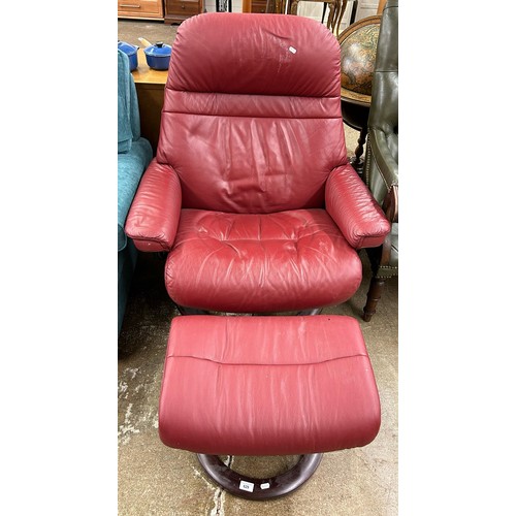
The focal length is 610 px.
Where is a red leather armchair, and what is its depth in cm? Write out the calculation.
Location: (255, 171)
Edge pixels: (245, 14), (263, 312)
Apparent size = √((263 - 245)² + (312 - 14)²) = 299 px
Real size ≈ 91.2 cm
Distance from the camera = focal length × real size / apparent size = 610 × 91.2 / 299 = 186.1 cm
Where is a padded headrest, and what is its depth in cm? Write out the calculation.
Location: (254, 56)
Edge pixels: (173, 52), (339, 60)
Apparent size = √((339 - 173)² + (60 - 52)²) = 166 px
Real size ≈ 49.9 cm
Distance from the camera = focal length × real size / apparent size = 610 × 49.9 / 166 = 183.4 cm
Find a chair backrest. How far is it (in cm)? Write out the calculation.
Location: (252, 111)
Edge pixels: (248, 211), (256, 14)
Apparent size = √((256 - 248)² + (211 - 14)²) = 197 px
Real size ≈ 62.1 cm
Distance from the camera = focal length × real size / apparent size = 610 × 62.1 / 197 = 192.3 cm
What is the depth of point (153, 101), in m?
2.10
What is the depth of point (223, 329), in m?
1.52
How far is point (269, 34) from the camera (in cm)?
182.7
